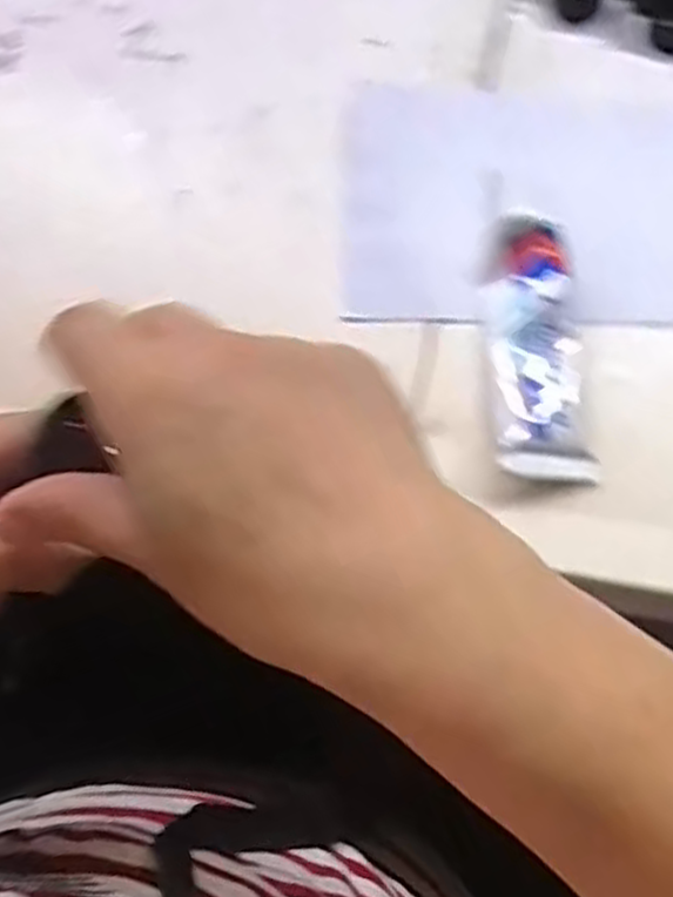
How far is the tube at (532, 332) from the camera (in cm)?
34.8
